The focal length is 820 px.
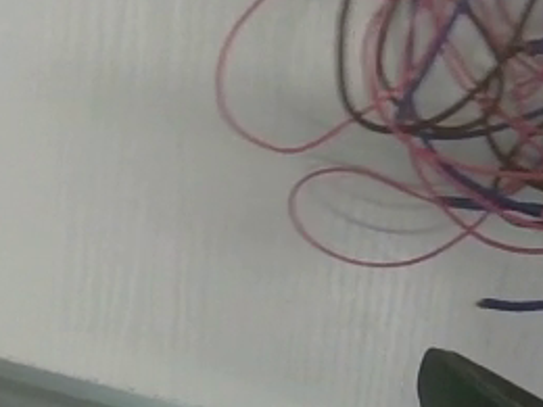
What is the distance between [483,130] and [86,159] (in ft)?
0.42

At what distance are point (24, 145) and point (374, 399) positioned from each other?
0.482 feet

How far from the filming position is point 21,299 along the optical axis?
0.962 feet

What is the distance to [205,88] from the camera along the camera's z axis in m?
0.26

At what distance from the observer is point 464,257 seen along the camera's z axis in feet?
0.81

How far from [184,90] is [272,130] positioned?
1.22 inches

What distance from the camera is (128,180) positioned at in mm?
271

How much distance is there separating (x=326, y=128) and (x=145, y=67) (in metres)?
0.06

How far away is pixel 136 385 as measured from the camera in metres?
0.29

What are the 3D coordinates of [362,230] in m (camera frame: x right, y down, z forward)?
(0.027, 0.008, 0.252)

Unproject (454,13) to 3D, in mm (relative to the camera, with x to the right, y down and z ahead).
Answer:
(49, -52, 232)

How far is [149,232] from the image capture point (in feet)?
0.89

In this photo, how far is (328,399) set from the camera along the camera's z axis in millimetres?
268

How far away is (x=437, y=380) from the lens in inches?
5.53

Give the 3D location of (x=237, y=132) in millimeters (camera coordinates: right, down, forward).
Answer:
(-11, -22, 257)

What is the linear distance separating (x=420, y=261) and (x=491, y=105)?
0.165ft

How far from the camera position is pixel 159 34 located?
257mm

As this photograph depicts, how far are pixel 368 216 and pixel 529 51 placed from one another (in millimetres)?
63
